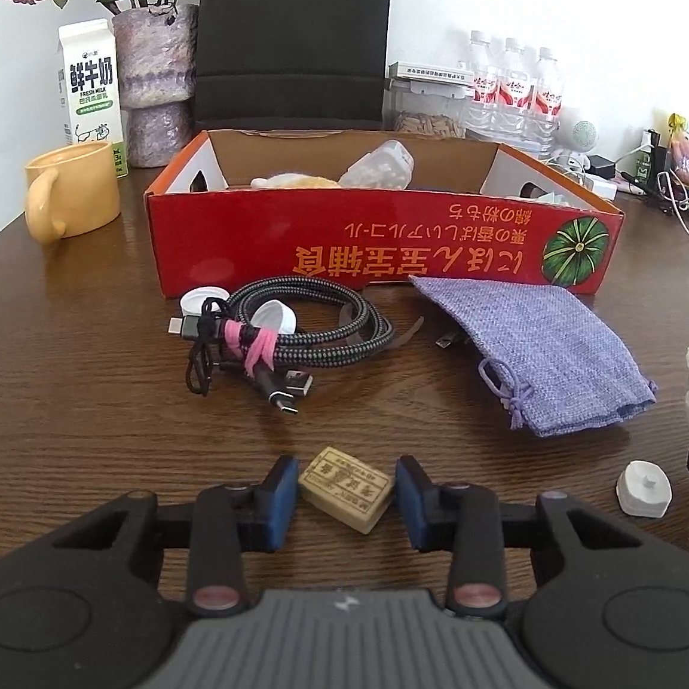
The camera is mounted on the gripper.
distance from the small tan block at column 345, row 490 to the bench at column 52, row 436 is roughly six inches
